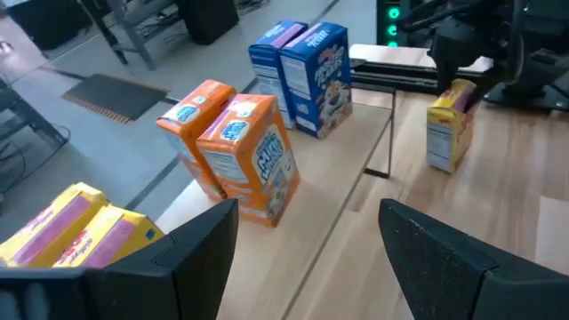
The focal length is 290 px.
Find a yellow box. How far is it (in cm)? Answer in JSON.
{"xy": [449, 120], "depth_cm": 39.6}
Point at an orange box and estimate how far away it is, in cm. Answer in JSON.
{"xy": [184, 123], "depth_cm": 25.8}
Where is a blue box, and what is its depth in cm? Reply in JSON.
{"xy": [263, 50], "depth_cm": 32.7}
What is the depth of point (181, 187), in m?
1.820
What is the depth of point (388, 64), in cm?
69.6
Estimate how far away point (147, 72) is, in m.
3.140
